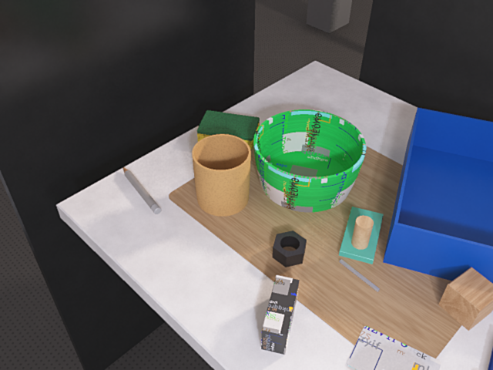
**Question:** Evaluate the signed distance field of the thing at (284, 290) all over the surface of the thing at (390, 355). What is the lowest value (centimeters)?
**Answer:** 6.5

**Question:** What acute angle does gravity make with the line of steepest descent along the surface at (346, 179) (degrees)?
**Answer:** 5

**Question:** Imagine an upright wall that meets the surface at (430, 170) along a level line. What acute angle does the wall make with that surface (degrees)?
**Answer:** 90

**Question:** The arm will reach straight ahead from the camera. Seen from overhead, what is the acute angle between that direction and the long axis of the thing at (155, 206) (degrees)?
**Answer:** 35

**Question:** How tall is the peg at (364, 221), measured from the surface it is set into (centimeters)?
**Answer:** 3.9

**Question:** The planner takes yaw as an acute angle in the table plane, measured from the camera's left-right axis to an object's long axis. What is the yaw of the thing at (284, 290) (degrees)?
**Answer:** 76

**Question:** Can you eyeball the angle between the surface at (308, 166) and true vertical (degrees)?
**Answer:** 90

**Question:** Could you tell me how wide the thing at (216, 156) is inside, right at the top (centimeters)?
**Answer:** 7.1

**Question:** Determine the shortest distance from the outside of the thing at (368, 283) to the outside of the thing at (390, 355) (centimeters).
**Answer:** 5.0

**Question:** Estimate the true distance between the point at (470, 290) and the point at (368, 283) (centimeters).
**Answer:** 11.1

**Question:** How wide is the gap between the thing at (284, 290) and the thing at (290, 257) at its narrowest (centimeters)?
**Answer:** 4.3

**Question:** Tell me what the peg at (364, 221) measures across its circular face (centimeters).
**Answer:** 2.1

